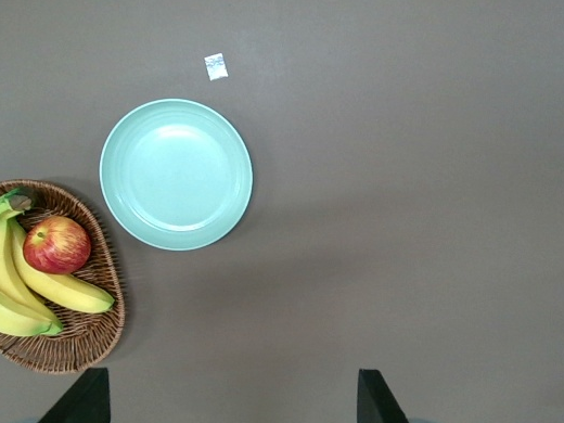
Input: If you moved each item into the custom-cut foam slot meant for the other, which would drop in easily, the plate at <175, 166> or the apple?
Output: the apple
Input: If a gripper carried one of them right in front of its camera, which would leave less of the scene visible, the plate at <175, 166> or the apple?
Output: the plate
